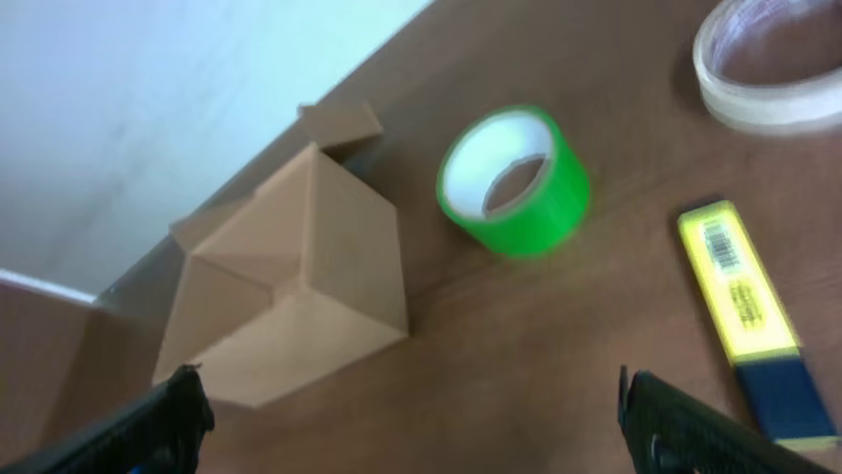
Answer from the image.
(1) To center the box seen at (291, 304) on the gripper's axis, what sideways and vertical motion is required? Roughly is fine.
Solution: 83 mm to the left, 85 mm down
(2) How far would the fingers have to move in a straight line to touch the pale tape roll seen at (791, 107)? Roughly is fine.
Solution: 240 mm
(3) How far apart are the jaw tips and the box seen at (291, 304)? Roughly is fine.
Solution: 200 mm
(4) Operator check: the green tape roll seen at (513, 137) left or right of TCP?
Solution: Right
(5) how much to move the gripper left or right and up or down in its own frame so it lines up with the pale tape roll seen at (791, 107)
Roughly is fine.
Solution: 185 mm to the right, 42 mm up
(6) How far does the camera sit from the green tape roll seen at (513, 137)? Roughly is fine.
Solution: 305 mm
